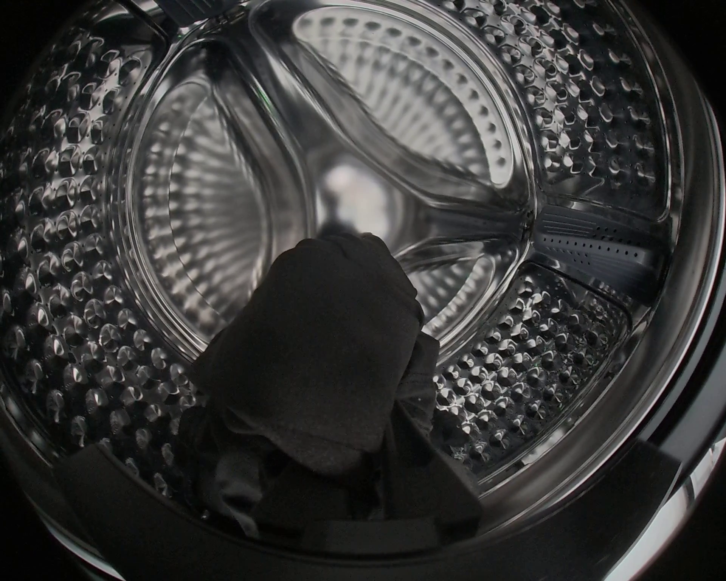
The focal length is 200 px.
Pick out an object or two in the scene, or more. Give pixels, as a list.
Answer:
- drum (590,114)

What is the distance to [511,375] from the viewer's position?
0.666 feet

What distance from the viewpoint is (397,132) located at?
0.136m

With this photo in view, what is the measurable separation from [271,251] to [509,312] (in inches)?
12.11

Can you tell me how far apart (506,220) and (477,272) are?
81 millimetres

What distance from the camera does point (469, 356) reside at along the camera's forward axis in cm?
26.1

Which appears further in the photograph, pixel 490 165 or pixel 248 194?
pixel 490 165

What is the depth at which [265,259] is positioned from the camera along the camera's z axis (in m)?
0.153

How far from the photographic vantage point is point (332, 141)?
0.127 m

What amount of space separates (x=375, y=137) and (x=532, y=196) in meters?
0.229

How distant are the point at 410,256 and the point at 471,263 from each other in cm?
10.5

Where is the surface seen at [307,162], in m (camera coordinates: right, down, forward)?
(-0.041, -0.096, 0.129)

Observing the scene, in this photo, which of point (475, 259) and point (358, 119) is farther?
point (475, 259)

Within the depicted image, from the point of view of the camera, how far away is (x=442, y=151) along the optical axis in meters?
0.157

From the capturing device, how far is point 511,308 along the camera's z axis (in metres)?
0.242

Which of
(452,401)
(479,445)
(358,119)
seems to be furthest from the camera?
(452,401)

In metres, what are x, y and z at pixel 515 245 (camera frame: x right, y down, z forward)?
(0.217, -0.063, 0.231)

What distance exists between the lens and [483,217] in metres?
0.200
